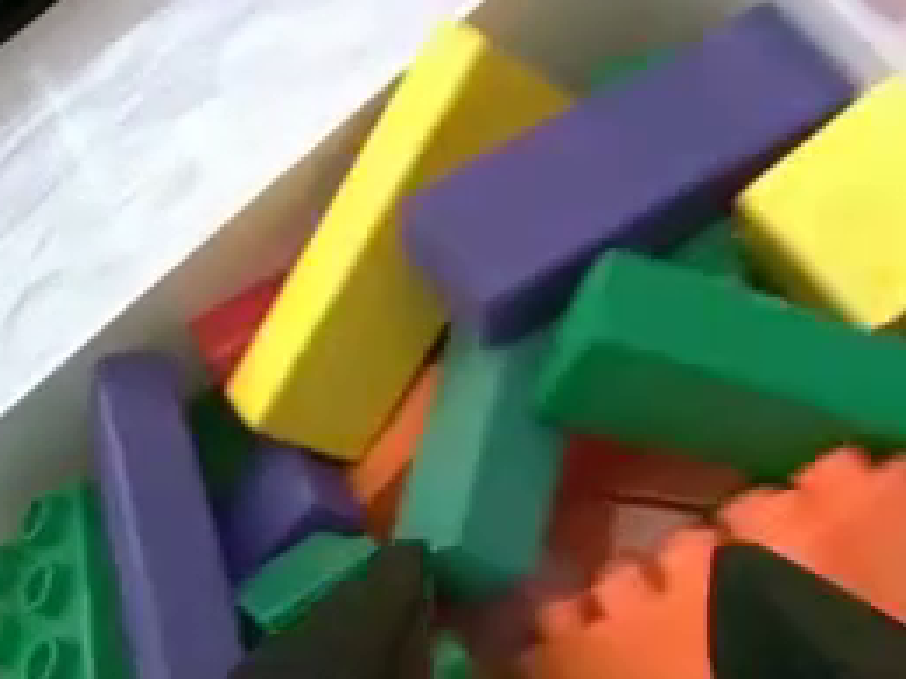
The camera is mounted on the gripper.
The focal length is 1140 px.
### Test: the long purple block seen at <627, 169> width greater than 1 centimeter?
yes

### Determine the distance from the purple bar seen at <288, 502> to the long green block seen at <487, 449>.
4.4 centimeters

